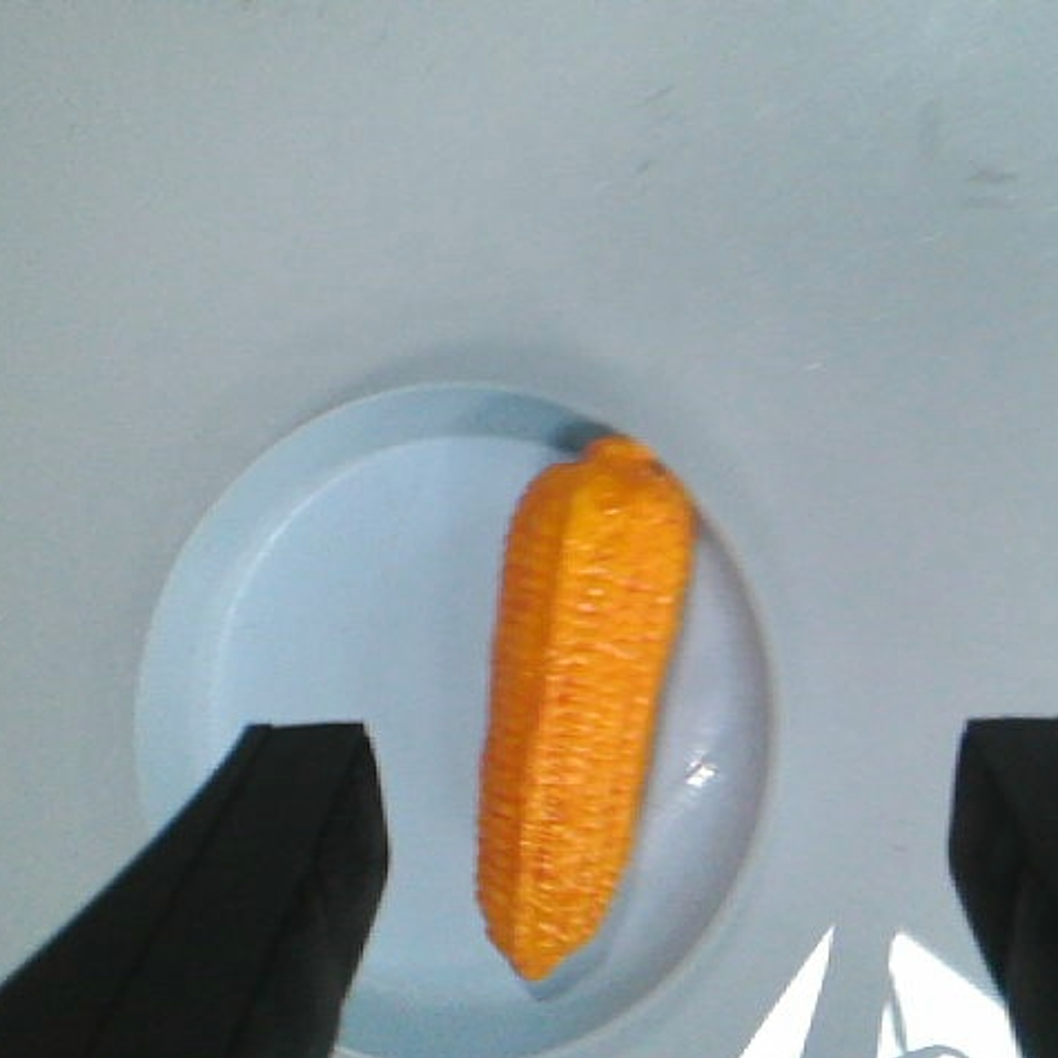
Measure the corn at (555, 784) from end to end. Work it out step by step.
Physical size ≈ 13.6 cm
Endpoints: (521, 973), (620, 436)
Size in the image = √((620 − 521)² + (973 − 436)²) = 546 px
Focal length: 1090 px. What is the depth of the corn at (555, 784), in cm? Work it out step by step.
Distance = focal length × physical size / size in the image = 1090 × 13.6 / 546 = 27.2 cm
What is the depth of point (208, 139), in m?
0.331
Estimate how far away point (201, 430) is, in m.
0.333
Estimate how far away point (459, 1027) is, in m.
0.314
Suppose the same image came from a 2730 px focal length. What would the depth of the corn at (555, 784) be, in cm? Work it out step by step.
Distance = focal length × physical size / size in the image = 2730 × 13.6 / 546 = 68.0 cm
